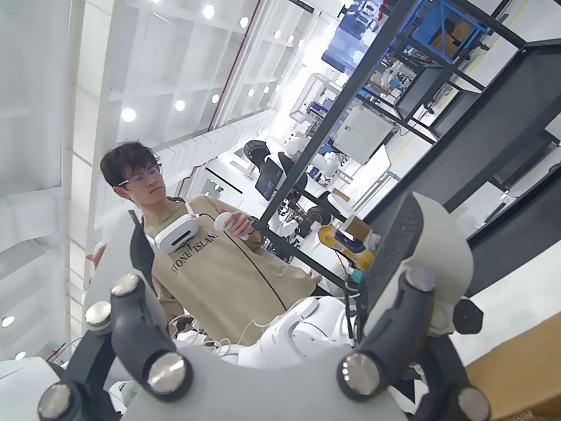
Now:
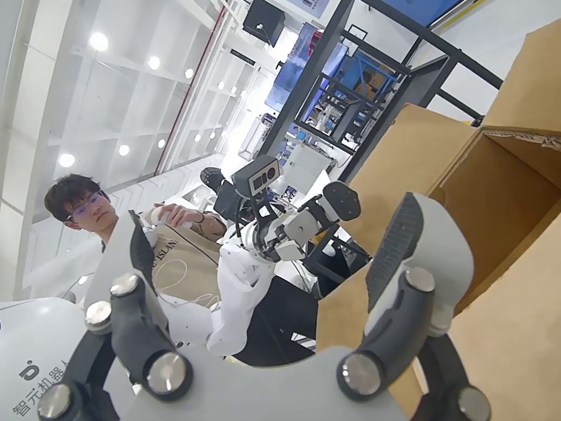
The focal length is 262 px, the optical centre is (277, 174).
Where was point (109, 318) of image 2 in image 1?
on the gripper
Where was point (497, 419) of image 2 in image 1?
out of view
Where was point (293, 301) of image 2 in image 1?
hidden
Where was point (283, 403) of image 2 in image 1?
on the gripper
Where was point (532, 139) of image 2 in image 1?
out of view
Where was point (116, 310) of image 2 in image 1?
on the gripper
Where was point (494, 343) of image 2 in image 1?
out of view
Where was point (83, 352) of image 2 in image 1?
on the gripper
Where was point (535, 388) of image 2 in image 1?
out of view
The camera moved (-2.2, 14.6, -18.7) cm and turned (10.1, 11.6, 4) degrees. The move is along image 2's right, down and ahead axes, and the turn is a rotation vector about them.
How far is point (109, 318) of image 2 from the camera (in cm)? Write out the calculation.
Match in image 1: it moves with the camera, so can't triangulate
Estimated depth ≈ 7.2 cm
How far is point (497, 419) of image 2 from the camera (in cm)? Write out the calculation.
Match in image 1: out of view, so can't triangulate
Estimated depth ≈ 14.2 cm
